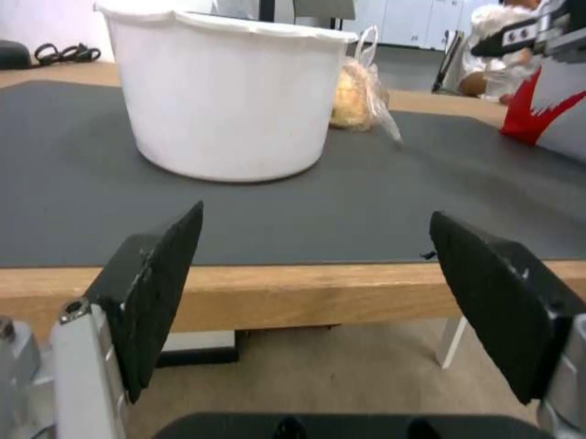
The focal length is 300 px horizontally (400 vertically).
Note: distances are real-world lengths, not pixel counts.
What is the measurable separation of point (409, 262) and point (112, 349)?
0.605ft

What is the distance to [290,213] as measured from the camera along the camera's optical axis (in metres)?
0.238

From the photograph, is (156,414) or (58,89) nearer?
(58,89)

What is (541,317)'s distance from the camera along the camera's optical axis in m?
0.074

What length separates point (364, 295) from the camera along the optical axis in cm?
19.5

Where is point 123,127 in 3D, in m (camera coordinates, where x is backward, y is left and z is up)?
(-0.344, 0.195, 0.082)

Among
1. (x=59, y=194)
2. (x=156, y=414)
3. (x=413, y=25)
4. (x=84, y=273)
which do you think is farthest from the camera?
(x=413, y=25)

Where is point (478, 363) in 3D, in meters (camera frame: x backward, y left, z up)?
(-1.203, -0.760, -0.431)

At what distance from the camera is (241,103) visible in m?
0.231

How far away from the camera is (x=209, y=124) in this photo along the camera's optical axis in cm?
23.6

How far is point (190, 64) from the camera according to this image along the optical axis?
0.705 ft

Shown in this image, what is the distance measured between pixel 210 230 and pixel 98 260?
0.224ft

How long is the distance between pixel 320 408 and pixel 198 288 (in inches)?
37.40

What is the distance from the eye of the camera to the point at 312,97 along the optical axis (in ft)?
0.857

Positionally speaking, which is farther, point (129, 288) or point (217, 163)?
point (217, 163)

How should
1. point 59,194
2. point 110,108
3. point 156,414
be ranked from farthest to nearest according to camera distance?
1. point 156,414
2. point 110,108
3. point 59,194

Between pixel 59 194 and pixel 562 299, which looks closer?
pixel 562 299

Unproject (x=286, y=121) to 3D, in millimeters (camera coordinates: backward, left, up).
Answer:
(-254, 4, 65)

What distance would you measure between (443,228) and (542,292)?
0.136 ft

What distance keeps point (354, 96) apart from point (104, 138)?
30.4 centimetres

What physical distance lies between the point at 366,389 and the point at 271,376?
0.344m

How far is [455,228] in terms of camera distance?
109mm

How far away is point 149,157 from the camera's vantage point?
274 mm
